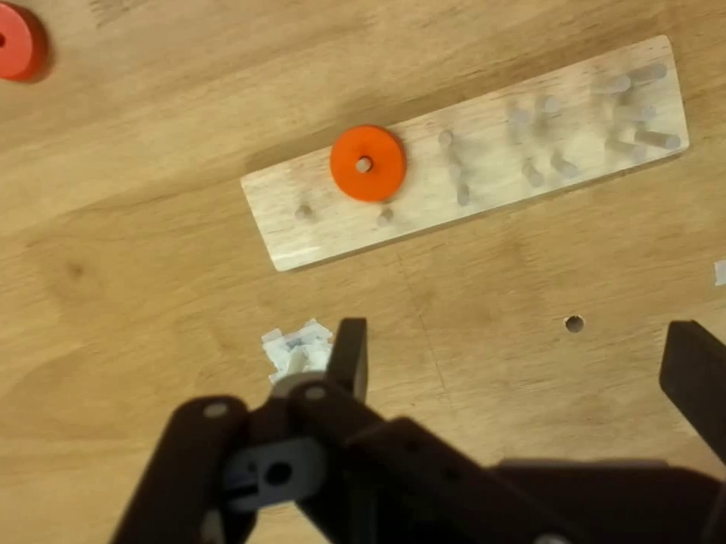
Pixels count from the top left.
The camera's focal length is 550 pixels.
What's the depth of the pale wooden board at (330, 239) in this frame? Report lengths in centimeters. approx. 28.6 centimeters
Tell me how far into the scene the surface at (496, 171) sits, measured from the camera. Report lengths in centimeters. approx. 26.7 centimeters
Say which is nearer to the lens: the surface at (485, 311) or the surface at (30, 486). the surface at (485, 311)
In terms of distance to the camera, which is greater: the surface at (462, 496) or the surface at (371, 98)? the surface at (371, 98)
